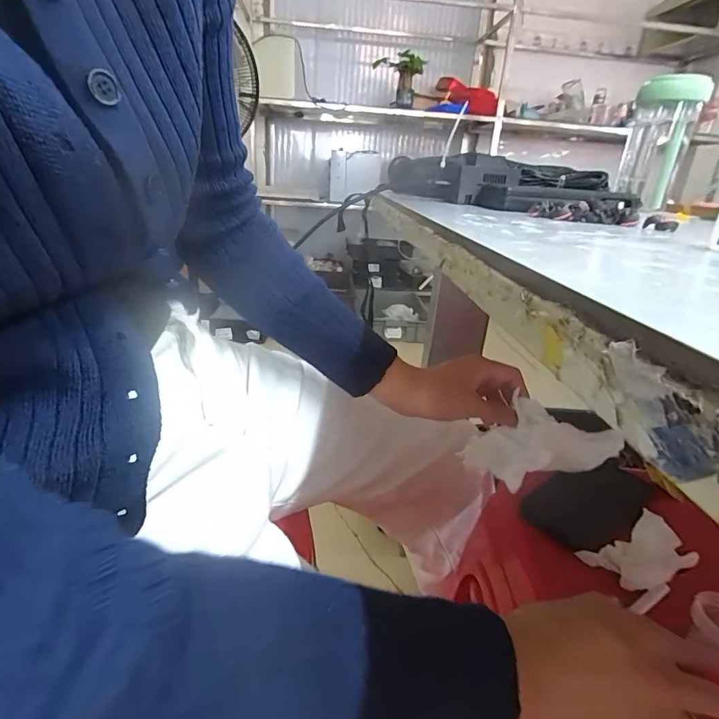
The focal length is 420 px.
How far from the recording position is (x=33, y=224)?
13.8 cm

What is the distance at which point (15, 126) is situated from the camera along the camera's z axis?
4.72 inches

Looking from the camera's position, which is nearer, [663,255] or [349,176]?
[663,255]

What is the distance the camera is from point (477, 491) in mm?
589

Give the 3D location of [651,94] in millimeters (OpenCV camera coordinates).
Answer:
(405, -368, 568)

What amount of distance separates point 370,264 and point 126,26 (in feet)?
8.21

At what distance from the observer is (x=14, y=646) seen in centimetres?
9.1

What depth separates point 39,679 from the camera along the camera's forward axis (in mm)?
92

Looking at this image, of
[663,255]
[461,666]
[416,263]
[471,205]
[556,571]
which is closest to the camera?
[461,666]

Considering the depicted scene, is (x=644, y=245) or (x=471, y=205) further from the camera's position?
(x=471, y=205)

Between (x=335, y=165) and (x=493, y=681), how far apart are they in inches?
92.80

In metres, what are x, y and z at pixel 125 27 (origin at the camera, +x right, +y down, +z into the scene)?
(-0.099, -0.140, 0.171)

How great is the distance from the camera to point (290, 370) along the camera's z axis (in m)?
0.42

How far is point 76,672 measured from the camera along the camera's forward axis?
9.7cm

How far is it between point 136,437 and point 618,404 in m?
0.20

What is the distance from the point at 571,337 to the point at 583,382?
0.01 meters

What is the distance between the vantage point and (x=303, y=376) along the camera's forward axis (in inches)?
16.76

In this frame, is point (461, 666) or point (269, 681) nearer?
point (269, 681)

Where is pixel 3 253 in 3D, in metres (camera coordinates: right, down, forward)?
(-0.118, -0.035, 0.136)

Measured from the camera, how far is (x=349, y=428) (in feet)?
1.45

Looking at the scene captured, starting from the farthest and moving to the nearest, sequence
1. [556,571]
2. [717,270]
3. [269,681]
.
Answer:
[556,571] → [717,270] → [269,681]

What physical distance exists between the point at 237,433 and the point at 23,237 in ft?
0.67

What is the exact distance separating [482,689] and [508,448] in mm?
199
